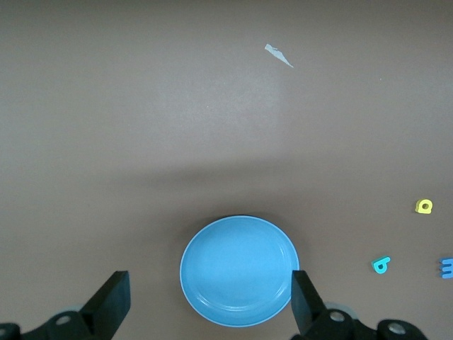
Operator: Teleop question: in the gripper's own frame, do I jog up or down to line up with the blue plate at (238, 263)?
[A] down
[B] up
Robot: A
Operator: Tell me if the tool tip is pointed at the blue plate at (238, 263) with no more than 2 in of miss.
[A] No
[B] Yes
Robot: A
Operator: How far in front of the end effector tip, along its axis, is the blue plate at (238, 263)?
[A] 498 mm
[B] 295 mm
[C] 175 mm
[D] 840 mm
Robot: B
